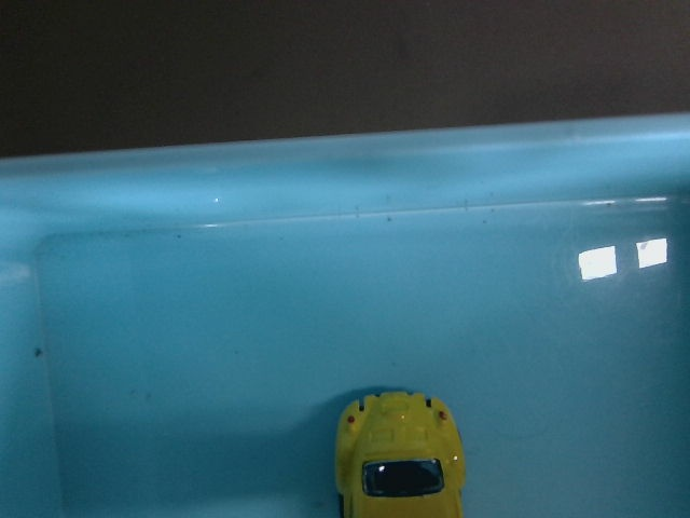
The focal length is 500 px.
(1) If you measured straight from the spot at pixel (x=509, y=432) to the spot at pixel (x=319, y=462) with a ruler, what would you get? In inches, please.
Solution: Estimated: 3.3 inches.
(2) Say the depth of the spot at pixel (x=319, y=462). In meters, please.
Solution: About 0.216 meters from the camera.
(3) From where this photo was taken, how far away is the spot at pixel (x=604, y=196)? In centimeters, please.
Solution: That's 21.0 centimeters.
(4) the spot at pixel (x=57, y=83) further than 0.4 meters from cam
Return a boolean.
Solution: false
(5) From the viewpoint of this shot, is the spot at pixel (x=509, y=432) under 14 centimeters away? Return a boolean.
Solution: false
